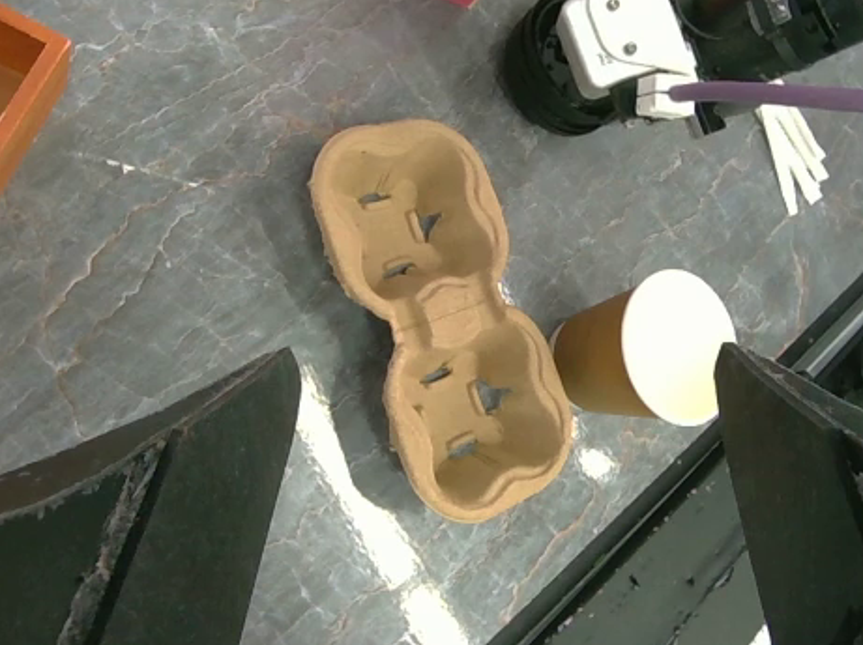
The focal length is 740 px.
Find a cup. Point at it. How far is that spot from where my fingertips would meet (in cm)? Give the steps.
Where the fingertips would meet: pixel (503, 363), depth ≈ 14.9 cm
Cup: pixel (637, 354), depth ≈ 39.3 cm
Forward = object depth − fingertip depth = 39.3 − 14.9 = 24.4 cm
Right of the fingertips ≈ 6.9 cm
Down from the fingertips ≈ 2.5 cm
Straight-line distance = √(forward² + right² + down²) = √(24.4² + 6.9² + 2.5²) = 25.5 cm
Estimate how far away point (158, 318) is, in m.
0.35
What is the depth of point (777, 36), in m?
0.34
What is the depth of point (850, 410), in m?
0.11
